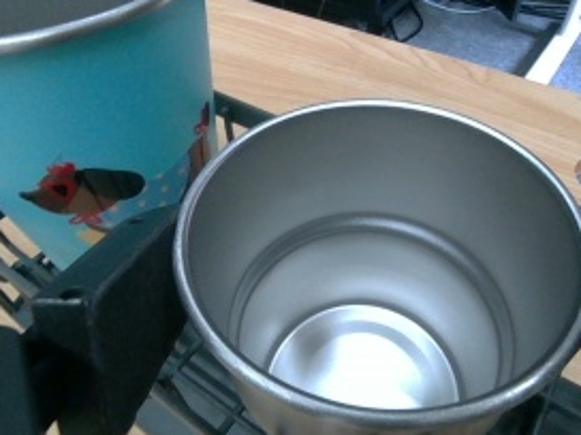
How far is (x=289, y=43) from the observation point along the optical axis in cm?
40.2

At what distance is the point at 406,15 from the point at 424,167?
1838mm

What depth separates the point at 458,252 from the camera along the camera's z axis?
0.112 metres

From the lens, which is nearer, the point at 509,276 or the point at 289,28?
the point at 509,276

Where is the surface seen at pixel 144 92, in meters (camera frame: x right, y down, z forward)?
(-0.033, -0.028, 0.107)

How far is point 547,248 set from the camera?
87 mm

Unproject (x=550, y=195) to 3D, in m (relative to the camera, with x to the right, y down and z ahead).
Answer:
(0.049, -0.004, 0.084)

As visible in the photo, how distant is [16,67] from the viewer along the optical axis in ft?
0.288

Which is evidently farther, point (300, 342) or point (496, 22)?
point (496, 22)

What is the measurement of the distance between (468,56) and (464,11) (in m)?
0.340

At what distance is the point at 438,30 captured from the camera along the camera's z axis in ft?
5.381

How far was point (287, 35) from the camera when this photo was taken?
0.412 meters

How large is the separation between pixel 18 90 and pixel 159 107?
0.029m

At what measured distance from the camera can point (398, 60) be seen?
372 mm

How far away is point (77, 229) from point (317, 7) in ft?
5.185

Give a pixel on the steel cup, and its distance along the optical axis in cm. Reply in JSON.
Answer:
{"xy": [383, 276], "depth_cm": 12.8}

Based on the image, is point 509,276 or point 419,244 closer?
point 509,276

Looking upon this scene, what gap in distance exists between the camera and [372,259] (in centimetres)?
12.6
